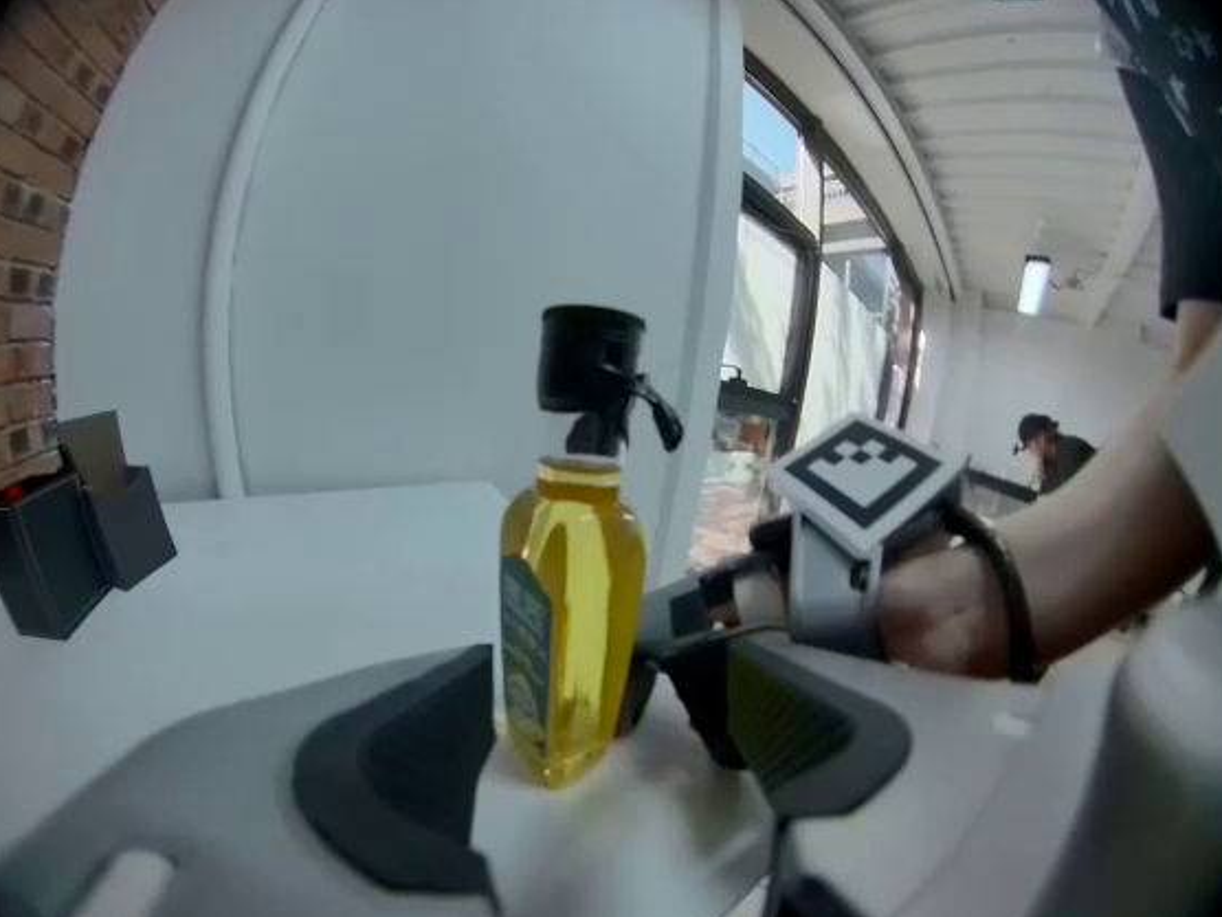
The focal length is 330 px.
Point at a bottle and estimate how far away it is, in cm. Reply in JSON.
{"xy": [572, 542], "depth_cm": 9.9}
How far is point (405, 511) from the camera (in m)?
0.41
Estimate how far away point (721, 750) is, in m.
0.14
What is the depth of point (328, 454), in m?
0.43
